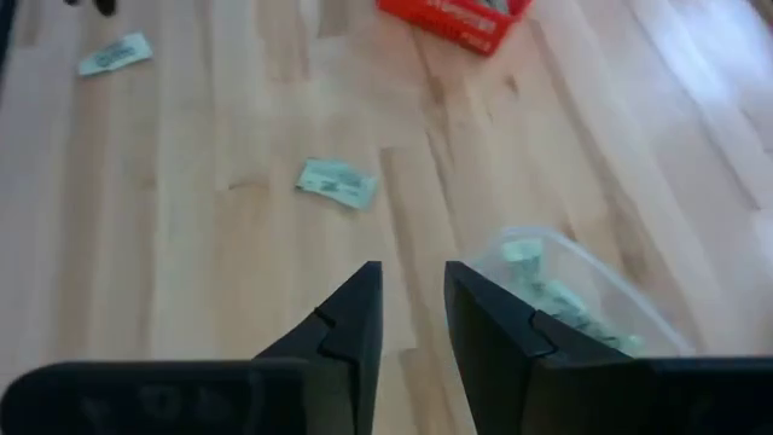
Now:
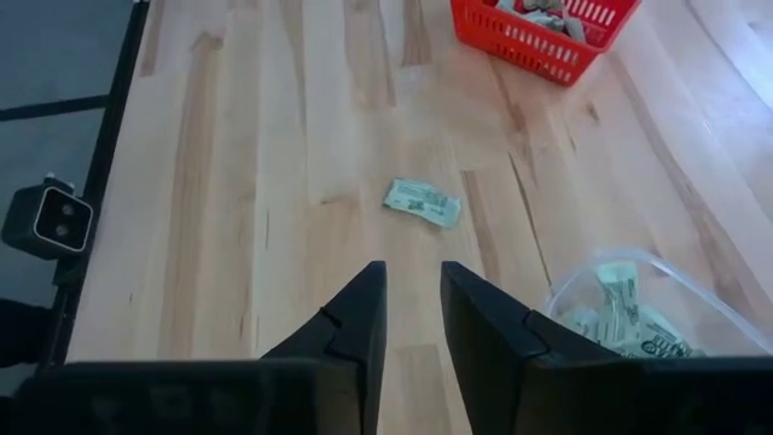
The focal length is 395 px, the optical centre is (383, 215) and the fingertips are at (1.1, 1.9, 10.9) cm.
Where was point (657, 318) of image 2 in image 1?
[565, 292]
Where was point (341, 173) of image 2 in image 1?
[251, 155]
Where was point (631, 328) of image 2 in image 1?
[537, 302]
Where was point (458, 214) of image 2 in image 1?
[372, 193]
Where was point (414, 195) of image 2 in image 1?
[328, 175]
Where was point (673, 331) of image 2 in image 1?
[578, 304]
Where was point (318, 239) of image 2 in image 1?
[226, 227]
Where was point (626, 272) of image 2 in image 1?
[532, 249]
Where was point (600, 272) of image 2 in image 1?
[507, 250]
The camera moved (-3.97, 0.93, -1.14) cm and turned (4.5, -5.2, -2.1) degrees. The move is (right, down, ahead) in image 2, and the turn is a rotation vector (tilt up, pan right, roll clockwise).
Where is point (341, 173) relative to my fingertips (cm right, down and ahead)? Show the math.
In image 1: (251, 155)
Lens distortion: small
Corrected for the turn = (251, 155) rotated by (-4.5, 5.2, 2.1) degrees = (292, 184)
Shift in x = 292 - 341 = -49 px
Pixels from centre = 292 - 383 = -91 px
Depth = (focal length · move right - pixels from centre · move ahead) / shift = (395 · (-3.97) - (-91) · (-1.14)) / (-49) = (-1568.15 - 103.74) / (-49) = -1671.89 / (-49) = 34.1 cm
Right of the camera = (x - centre x) · depth / focal length = (341 - 383) · 34.1 / 395 = -3.6 cm
Down from the camera = (y - centre y) · depth / focal length = (173 - 215) · 34.1 / 395 = -3.6 cm
Offset = (right, down, depth) - fingertips = (-3.6, -3.6, 34.1) - (1.1, 1.9, 10.9) = (-4.7, -5.5, 23.2) cm
Would the fingertips close on that exact spot? no
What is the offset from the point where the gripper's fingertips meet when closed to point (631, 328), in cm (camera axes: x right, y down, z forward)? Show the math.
In image 1: (537, 302)
Lens distortion: small
Corrected for the turn = (537, 302) rotated by (-4.5, 5.2, 2.1) degrees = (580, 346)
Shift in x = 580 - 631 = -51 px
Pixels from centre = 580 - 383 = 197 px
Depth = (focal length · move right - pixels from centre · move ahead) / shift = (395 · (-3.97) - 197 · (-1.14)) / (-51) = (-1568.15 - (-224.58)) / (-51) = -1343.57 / (-51) = 26.3 cm
Right of the camera ≈ 16.7 cm
Down from the camera ≈ 7.6 cm
Offset = (right, down, depth) - fingertips = (16.7, 7.6, 26.3) - (1.1, 1.9, 10.9) = (15.6, 5.7, 15.4) cm
Would the fingertips close on that exact spot? no
